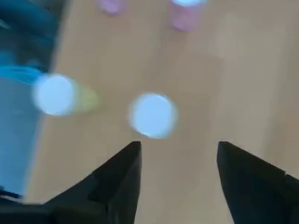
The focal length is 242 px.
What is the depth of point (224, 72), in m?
0.207
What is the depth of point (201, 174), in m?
0.207
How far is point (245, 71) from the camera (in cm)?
20.5
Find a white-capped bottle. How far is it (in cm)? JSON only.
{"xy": [153, 115], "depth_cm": 14.9}
